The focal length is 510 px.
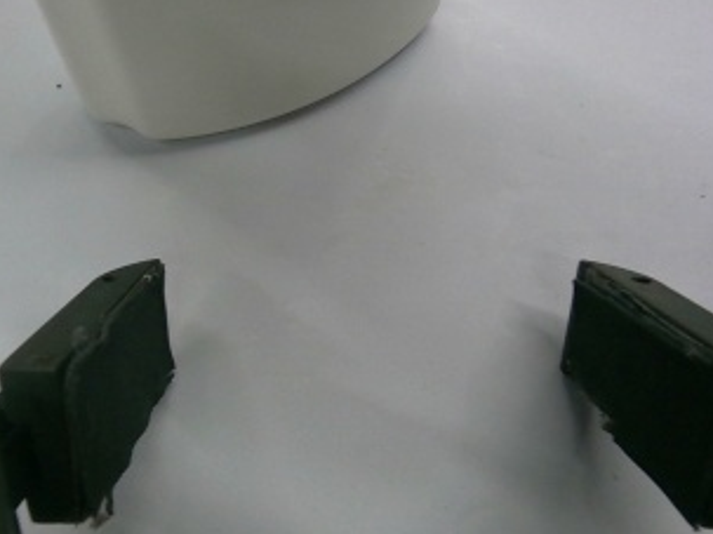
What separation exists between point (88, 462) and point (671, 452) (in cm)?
7.5

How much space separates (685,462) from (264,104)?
4.04 inches

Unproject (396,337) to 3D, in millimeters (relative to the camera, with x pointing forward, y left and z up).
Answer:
(107, -8, -15)

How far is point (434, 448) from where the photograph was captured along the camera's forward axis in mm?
98

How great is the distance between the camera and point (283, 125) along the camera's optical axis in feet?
0.424

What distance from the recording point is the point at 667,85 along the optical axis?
0.467ft

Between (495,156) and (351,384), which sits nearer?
(351,384)

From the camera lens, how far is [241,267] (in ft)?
0.367

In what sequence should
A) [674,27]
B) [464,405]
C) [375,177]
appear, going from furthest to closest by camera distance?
[674,27] > [375,177] > [464,405]

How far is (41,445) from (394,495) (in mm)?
61

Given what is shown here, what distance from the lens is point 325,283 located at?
0.111 meters

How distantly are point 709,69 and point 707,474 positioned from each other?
126 mm

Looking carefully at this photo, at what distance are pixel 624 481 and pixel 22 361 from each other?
102 millimetres

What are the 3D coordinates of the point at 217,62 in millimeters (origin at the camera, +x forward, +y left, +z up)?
(104, 29, 43)

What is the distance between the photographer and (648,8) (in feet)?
0.511

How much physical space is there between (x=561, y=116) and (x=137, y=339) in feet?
0.381

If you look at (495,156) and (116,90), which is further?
(495,156)

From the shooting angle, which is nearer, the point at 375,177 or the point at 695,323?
the point at 695,323

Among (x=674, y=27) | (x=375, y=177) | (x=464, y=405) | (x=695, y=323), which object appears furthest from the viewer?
(x=674, y=27)

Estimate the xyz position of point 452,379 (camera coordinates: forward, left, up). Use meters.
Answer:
(0.104, -0.019, -0.023)

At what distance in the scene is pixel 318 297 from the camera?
0.360 feet

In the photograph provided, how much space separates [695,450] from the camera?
66 millimetres

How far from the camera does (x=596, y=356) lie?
0.272ft
